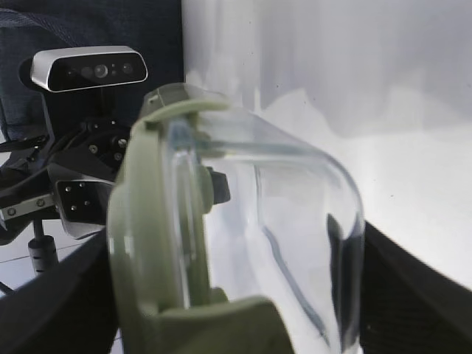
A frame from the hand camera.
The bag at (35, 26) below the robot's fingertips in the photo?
No.
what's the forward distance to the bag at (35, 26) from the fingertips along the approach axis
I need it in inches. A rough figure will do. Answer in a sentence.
Looking down the gripper's axis, the fingertips are behind the bag at (35, 26) by 11in.
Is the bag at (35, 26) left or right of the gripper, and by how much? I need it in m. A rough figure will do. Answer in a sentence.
The horizontal offset in the image from the tool tip to the bag at (35, 26) is 0.19m to the left.
